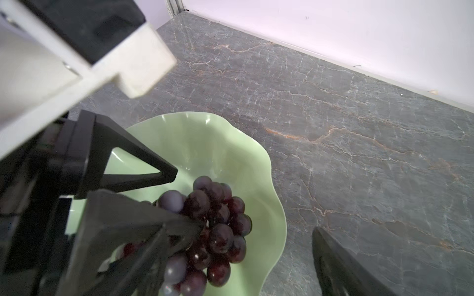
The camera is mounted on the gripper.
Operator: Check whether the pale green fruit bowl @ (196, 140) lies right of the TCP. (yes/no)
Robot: no
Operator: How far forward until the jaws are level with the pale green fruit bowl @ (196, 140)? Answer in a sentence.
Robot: To be level with the pale green fruit bowl @ (196, 140), the gripper must still advance 141 millimetres.
